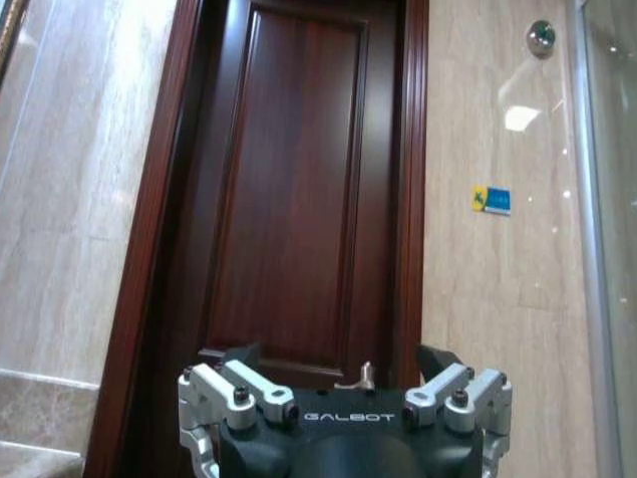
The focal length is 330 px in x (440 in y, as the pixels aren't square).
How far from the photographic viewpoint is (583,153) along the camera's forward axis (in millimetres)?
1002

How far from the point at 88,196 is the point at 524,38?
1.423 meters

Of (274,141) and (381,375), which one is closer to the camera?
(381,375)

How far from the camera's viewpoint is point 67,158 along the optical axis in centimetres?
94.2

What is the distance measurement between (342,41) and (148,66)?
65.0 cm

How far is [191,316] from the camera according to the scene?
37.64 inches

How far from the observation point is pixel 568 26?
110.7 centimetres

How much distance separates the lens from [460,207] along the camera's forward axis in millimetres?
963

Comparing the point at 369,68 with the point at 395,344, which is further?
the point at 369,68

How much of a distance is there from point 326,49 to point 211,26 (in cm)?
40.2

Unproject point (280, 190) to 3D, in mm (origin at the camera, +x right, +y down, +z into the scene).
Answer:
(-124, -117, 1051)

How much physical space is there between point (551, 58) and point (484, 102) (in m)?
0.285

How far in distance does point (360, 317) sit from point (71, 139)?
37.03 inches

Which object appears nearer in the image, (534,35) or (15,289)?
(15,289)

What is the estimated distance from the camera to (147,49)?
1.026 metres

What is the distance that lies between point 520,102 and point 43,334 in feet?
4.838

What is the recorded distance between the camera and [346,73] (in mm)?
1152

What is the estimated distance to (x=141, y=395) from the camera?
86.0 centimetres

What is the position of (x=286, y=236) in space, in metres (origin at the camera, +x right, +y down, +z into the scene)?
(-0.102, -0.005, 1.022)

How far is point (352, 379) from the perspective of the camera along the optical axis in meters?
0.947

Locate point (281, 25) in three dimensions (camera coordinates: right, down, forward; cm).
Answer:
(-13.6, -57.9, 118.2)
